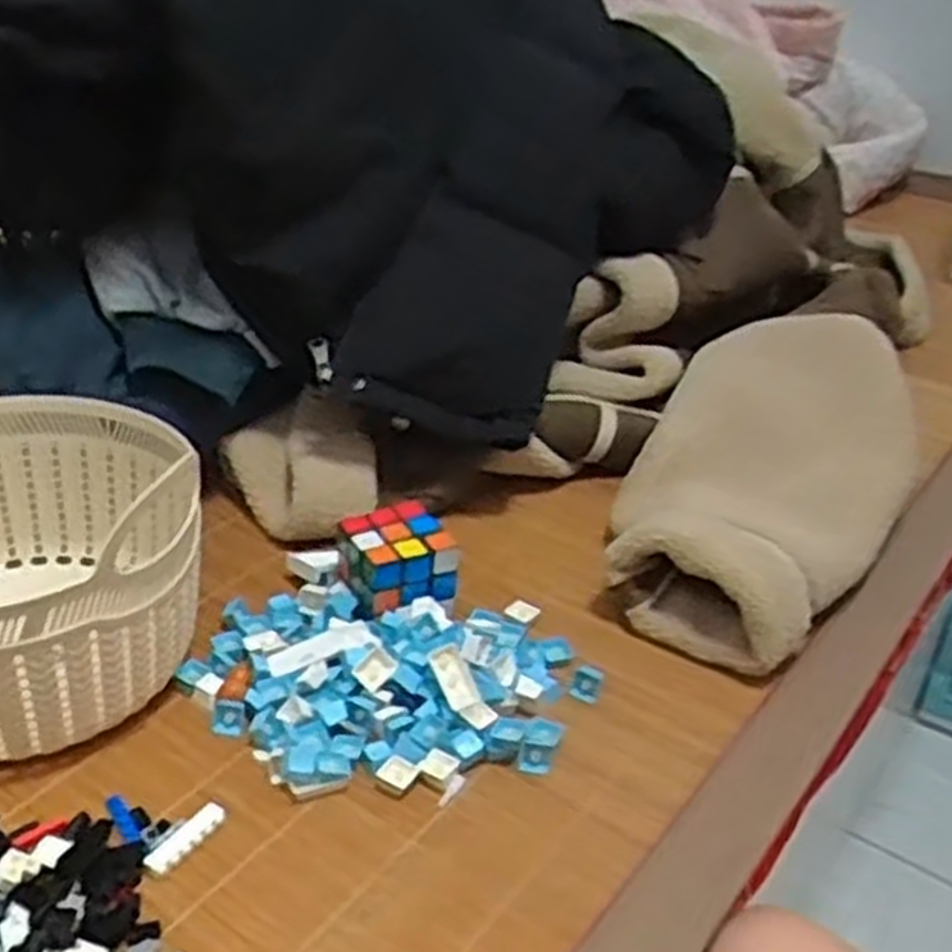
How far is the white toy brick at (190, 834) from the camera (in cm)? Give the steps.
Opposite edges: (147, 871), (221, 805)
Actual size: about 5.0 cm
Size in the image = sqrt((221 - 147)^2 + (871 - 805)^2) = 99 px
Focal length: about 1110 px
Depth = focal length * actual size / size in the image = 1110 * 5.0 / 99 = 56.1 cm
